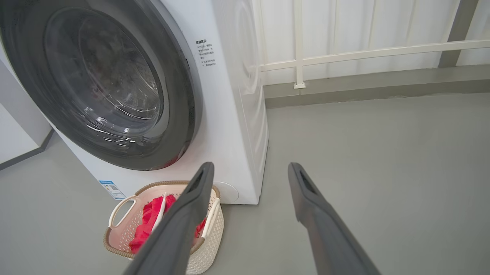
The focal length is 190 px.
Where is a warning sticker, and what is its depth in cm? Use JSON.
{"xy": [108, 184], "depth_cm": 71.9}
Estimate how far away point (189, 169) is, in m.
0.575
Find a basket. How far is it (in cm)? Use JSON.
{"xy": [120, 232], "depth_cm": 53.5}
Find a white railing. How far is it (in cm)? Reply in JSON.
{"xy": [324, 58], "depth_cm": 117.9}
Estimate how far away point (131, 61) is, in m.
0.438
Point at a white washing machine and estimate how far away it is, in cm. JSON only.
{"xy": [135, 69], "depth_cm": 45.1}
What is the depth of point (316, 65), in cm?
132.0
